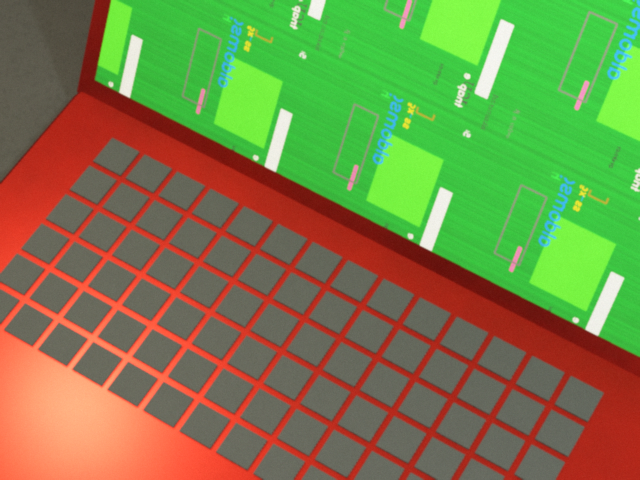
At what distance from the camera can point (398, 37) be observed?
643 mm

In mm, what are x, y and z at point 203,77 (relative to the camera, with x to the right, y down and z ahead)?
(-55, -76, 697)

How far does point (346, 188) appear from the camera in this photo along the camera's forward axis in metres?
0.684

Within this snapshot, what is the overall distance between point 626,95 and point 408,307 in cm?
14.0

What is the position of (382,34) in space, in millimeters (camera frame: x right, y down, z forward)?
(27, -90, 646)

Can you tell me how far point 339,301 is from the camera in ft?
2.203

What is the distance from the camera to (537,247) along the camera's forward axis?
651 mm

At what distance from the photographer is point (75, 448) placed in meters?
0.636

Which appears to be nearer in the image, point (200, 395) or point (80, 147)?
point (200, 395)

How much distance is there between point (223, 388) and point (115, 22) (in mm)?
188

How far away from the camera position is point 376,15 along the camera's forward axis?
64.4 centimetres

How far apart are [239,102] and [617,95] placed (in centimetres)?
18.1

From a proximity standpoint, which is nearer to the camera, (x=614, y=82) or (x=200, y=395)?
(x=614, y=82)

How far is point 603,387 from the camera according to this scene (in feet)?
2.133

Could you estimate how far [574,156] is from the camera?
626 mm

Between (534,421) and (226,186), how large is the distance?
184mm

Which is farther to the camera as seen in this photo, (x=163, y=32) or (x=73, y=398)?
(x=163, y=32)
